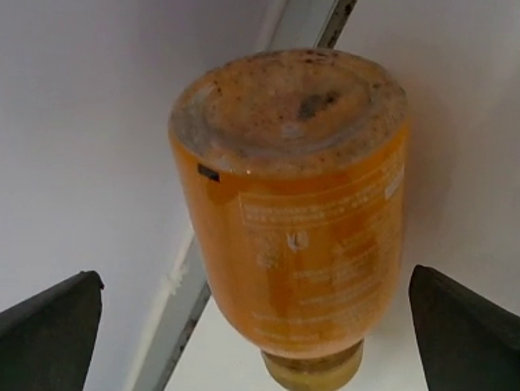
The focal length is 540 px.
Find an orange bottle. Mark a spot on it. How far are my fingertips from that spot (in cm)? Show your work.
Where the fingertips would meet: pixel (255, 281), depth ≈ 14.9 cm
Orange bottle: pixel (288, 138), depth ≈ 12.9 cm
Ahead = object depth − fingertip depth = 12.9 − 14.9 = -2.0 cm
Right of the fingertips ≈ 0.9 cm
Down from the fingertips ≈ -3.7 cm
Distance = √(ahead² + right² + down²) = √((-2.0)² + 0.9² + (-3.7)²) = 4.3 cm
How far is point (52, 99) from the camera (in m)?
0.17
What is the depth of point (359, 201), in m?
0.13
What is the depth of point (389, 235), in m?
0.15
